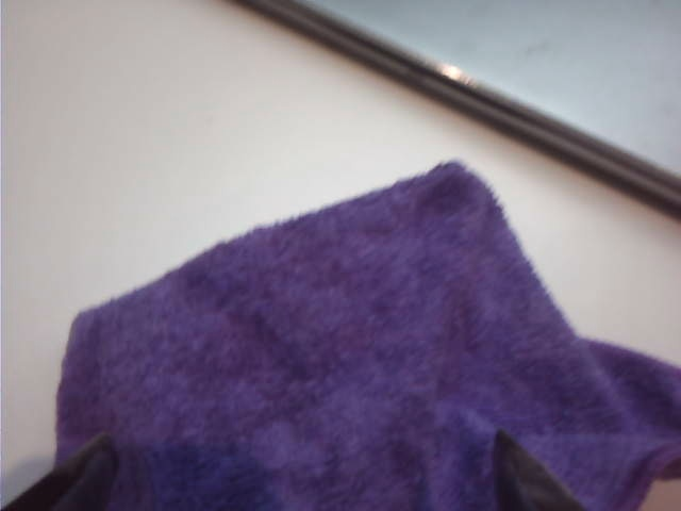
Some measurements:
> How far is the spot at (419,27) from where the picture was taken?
Roughly 23.7 cm.
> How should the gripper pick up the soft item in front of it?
Pinch a raised fold of the fabric and lift it gently.
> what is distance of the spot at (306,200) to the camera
Around 20.5 cm.
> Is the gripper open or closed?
The gripper is open, with its two fingertips wide apart.
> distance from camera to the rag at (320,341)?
Somewhere near 13.4 cm.
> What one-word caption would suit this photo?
Cloth
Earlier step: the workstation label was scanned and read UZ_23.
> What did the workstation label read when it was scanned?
It read UZ_23.
